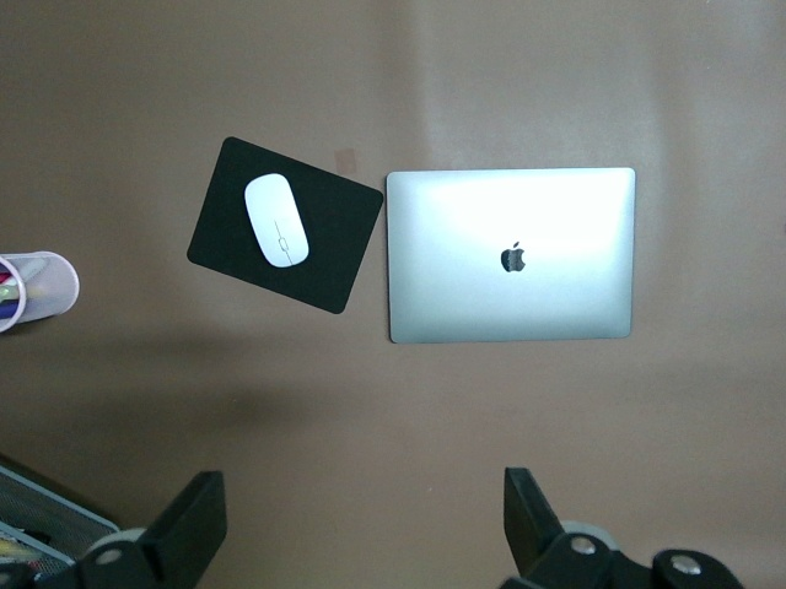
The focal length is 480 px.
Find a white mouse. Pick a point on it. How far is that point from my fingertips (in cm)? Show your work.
Where the fingertips would meet: at (367, 479), depth ≈ 16.4 cm
White mouse: at (272, 207), depth ≈ 56.4 cm
Forward = object depth - fingertip depth = 56.4 - 16.4 = 40.0 cm
Right of the fingertips ≈ -13.8 cm
Down from the fingertips ≈ -17.1 cm
Distance = sqrt(forward^2 + right^2 + down^2) = sqrt(40.0^2 + (-13.8)^2 + (-17.1)^2) = 45.6 cm
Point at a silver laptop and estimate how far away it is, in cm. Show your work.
Location: (504, 254)
Opposite edges: (388, 257), (632, 252)
Apparent size = sqrt((632 - 388)^2 + (257 - 252)^2) = 244 px
Real size ≈ 30.3 cm
Depth = focal length * real size / apparent size = 480 * 30.3 / 244 = 59.6 cm
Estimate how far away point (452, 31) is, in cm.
56.2
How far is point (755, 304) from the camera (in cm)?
60.1
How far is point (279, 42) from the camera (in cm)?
56.3
